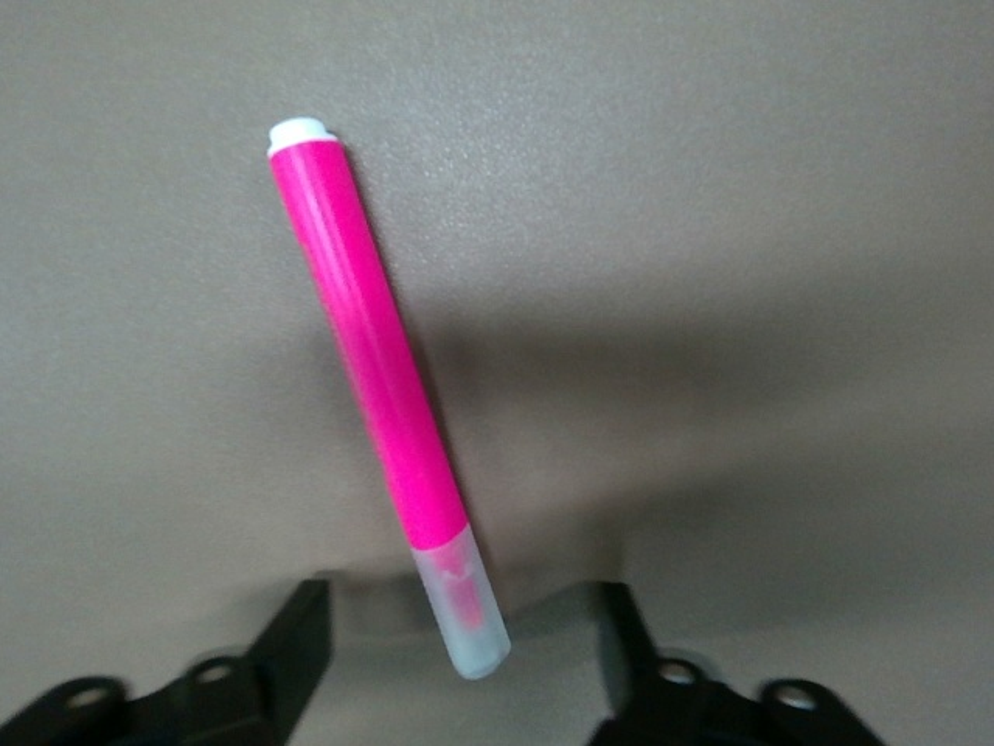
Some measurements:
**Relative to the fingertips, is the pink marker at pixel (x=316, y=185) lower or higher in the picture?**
Higher

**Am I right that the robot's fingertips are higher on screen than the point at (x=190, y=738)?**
Yes

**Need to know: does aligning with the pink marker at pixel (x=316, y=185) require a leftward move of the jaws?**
Yes

